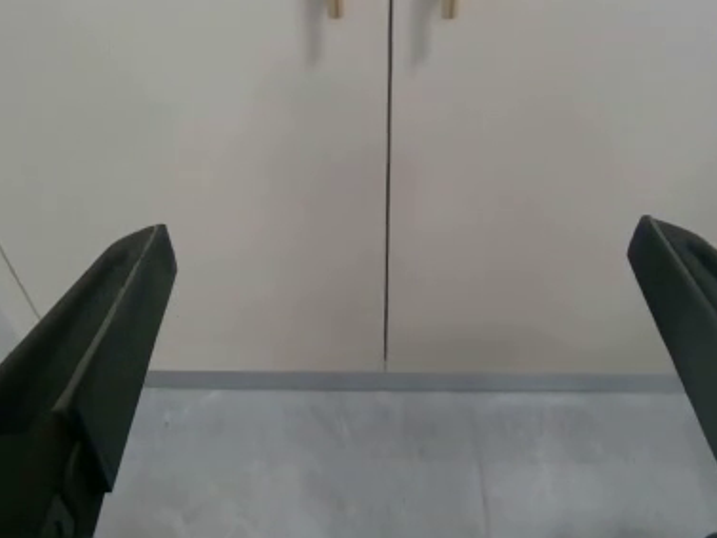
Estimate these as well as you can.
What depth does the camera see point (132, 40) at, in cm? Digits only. 47
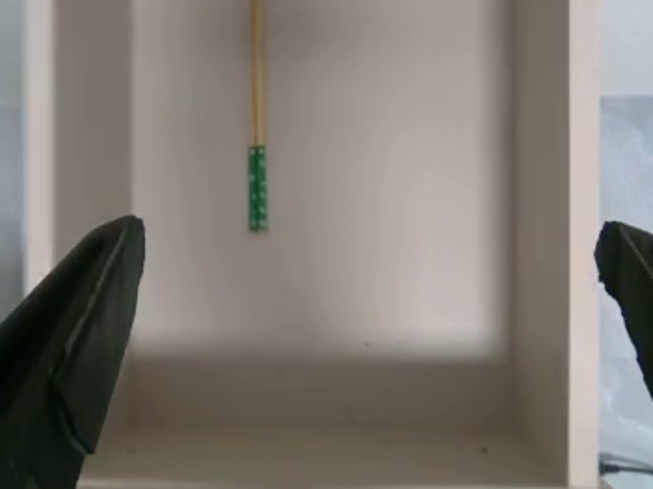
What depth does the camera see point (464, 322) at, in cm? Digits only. 51
